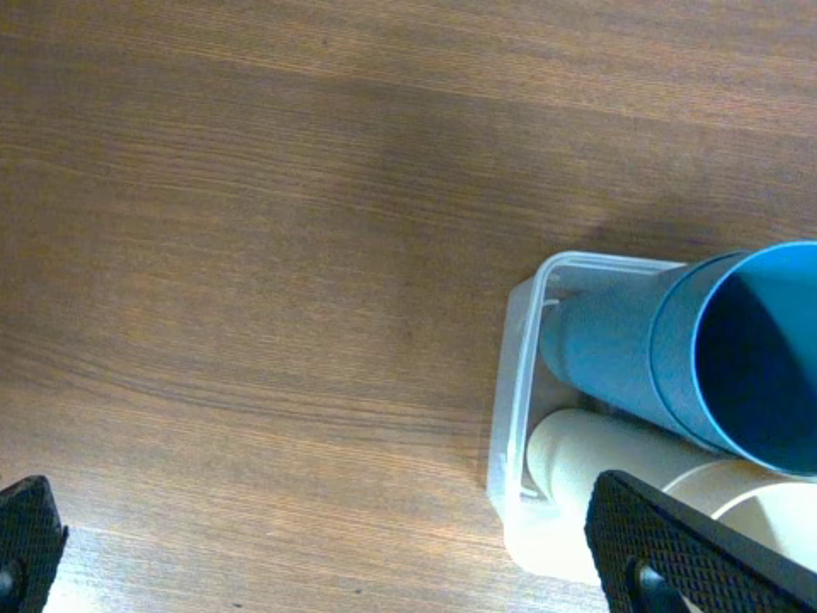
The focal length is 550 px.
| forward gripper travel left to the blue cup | 18.6 centimeters |
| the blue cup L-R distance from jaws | right by 21.3 centimeters |
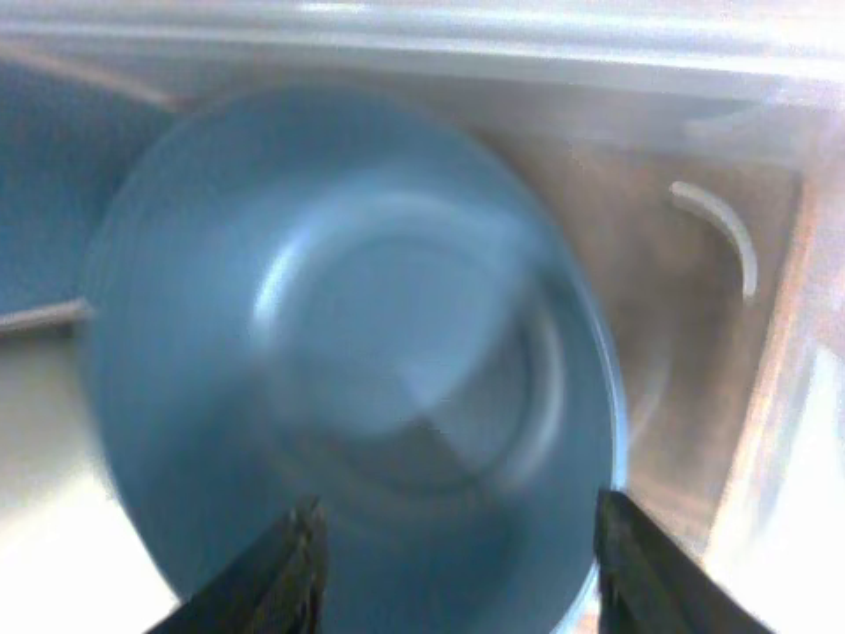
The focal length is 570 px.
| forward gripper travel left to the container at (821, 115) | 8.9 centimeters |
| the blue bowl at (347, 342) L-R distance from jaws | left by 3.7 centimeters |
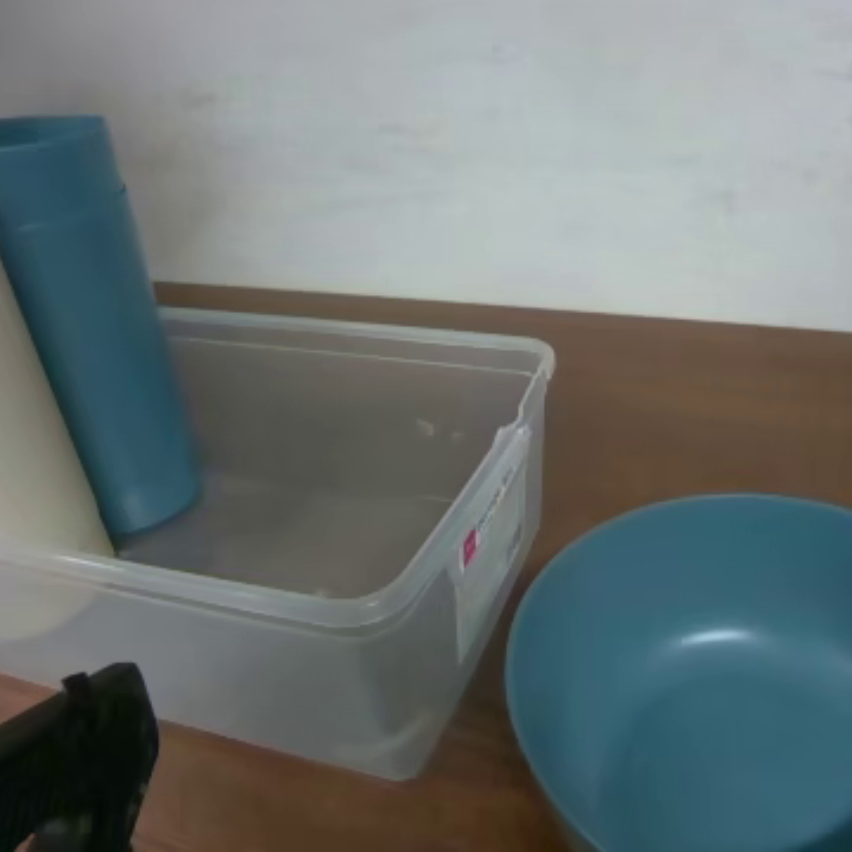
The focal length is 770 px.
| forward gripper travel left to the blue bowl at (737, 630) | 17.7 centimeters |
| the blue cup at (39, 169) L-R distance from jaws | left by 19.6 centimeters |
